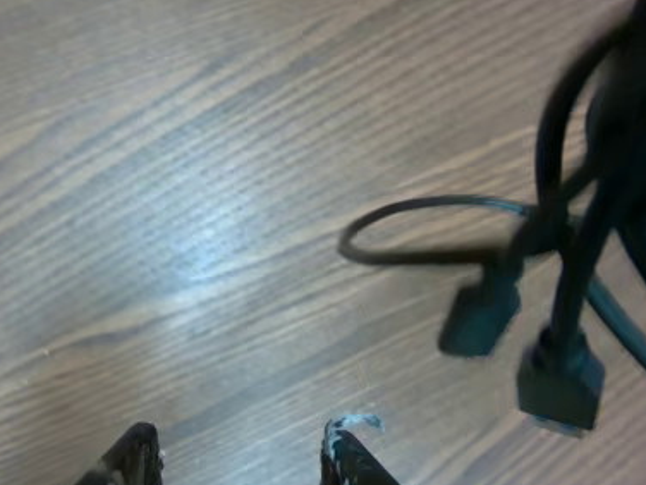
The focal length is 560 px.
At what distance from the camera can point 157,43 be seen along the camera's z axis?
338 millimetres

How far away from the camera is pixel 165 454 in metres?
0.31

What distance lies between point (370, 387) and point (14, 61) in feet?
0.96

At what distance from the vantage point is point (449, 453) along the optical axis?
0.36 meters

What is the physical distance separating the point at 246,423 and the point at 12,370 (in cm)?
13.6

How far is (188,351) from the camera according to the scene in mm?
319

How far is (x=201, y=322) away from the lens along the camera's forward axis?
32.4 cm

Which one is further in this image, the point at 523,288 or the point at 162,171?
the point at 523,288

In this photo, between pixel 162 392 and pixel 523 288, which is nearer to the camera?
pixel 162 392

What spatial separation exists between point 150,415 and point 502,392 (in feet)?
0.74

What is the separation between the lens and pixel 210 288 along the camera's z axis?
1.077 ft

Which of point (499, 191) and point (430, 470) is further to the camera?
point (499, 191)

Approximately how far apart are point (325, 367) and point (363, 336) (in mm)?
31

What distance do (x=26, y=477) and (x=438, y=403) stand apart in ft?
0.82

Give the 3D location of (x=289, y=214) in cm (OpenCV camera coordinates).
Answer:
(-2.2, -1.8, 34.9)

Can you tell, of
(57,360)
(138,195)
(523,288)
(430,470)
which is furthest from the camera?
(523,288)

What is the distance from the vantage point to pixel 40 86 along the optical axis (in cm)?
31.3

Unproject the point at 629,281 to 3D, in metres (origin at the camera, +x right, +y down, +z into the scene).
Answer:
(0.211, 0.027, 0.417)

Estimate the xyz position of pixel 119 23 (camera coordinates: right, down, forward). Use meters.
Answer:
(-0.126, -0.135, 0.333)

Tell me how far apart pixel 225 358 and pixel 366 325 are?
0.09 m

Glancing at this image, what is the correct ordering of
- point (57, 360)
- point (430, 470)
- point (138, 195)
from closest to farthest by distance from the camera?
point (57, 360), point (138, 195), point (430, 470)

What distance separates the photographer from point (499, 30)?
413mm

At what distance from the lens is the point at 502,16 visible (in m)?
0.42
